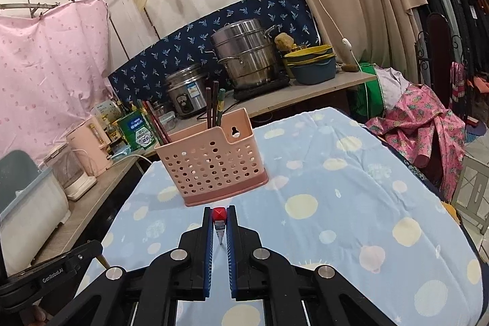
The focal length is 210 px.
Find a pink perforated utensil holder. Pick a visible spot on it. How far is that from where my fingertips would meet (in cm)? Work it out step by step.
Where the fingertips would meet: pixel (222, 219), depth ≈ 12.9 cm
Pink perforated utensil holder: pixel (212, 164), depth ≈ 39.0 cm
Ahead = object depth - fingertip depth = 39.0 - 12.9 = 26.1 cm
Right of the fingertips ≈ -1.6 cm
Down from the fingertips ≈ -3.2 cm
Distance = √(ahead² + right² + down²) = √(26.1² + (-1.6)² + (-3.2)²) = 26.3 cm
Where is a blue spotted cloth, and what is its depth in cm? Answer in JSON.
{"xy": [283, 7], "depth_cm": 95.2}
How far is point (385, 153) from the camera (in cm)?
31.7
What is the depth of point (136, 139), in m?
0.91
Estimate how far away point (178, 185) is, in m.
0.42
